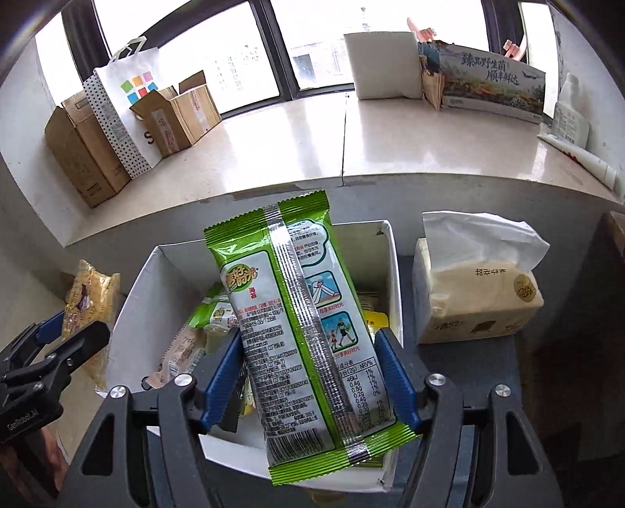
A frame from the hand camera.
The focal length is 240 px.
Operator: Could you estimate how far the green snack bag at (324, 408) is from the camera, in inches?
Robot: approx. 3.8 inches
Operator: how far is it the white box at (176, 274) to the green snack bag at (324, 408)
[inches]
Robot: approx. 11.7 inches
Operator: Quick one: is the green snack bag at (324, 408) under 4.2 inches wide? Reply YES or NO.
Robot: YES
